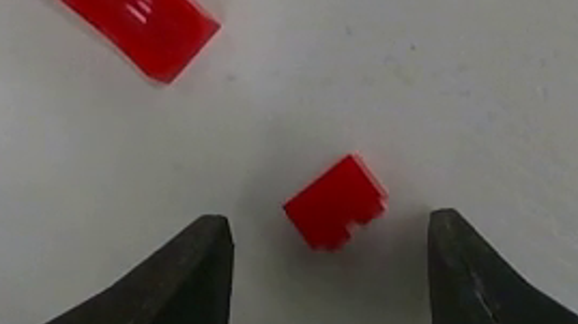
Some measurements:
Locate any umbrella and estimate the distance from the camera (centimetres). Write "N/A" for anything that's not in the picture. N/A
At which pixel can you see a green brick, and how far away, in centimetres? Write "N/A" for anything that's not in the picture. N/A
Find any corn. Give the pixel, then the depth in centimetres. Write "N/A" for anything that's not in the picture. N/A
How wide is the small red brick at [336, 204], for grasping purposes? Write "N/A" for anything that's not in the picture. 1.1 cm.
